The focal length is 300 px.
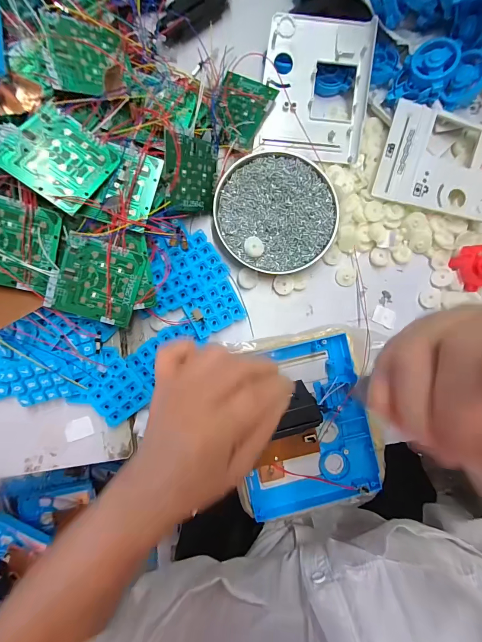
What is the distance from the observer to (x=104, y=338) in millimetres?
324

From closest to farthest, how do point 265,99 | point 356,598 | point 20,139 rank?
point 356,598, point 20,139, point 265,99

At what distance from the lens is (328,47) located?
0.33 meters

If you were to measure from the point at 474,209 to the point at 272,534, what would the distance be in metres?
0.45

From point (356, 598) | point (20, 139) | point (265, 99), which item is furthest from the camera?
point (265, 99)

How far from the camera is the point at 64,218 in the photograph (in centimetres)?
27.0

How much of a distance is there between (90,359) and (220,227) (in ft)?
0.63

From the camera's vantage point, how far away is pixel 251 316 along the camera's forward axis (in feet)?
1.16

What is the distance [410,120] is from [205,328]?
13.11 inches

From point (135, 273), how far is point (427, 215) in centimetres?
34.4

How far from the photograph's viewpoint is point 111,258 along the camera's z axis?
0.909 ft

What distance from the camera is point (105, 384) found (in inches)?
12.15

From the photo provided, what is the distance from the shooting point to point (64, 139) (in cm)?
25.6

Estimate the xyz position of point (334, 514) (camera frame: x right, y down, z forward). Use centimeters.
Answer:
(10.0, 20.6, 31.8)

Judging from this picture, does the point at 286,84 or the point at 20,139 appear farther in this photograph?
the point at 286,84

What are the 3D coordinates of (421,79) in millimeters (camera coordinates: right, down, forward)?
(203, -272, 339)

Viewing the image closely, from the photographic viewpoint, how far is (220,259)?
13.66 inches

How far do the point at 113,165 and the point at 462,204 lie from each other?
37.8cm

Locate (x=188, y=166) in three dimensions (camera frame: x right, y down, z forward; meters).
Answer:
(-0.052, -0.154, 0.303)

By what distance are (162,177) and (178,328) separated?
0.498ft

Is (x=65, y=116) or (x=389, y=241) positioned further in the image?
(x=389, y=241)

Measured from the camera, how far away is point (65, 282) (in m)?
0.28

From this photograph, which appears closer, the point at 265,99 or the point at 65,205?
the point at 65,205
